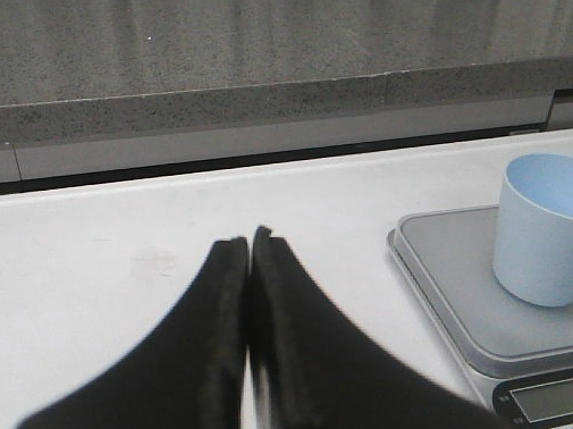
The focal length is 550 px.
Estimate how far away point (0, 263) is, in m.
0.467
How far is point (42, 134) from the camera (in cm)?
52.4
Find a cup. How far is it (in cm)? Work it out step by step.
Pixel: (554, 228)
Edge pixels: (546, 307), (560, 154)
Apparent size = sqrt((560 - 546)^2 + (307 - 154)^2) = 154 px
Real size ≈ 10.2 cm
Distance from the camera = focal length * real size / apparent size = 550 * 10.2 / 154 = 36.4 cm
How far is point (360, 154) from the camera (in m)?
0.614
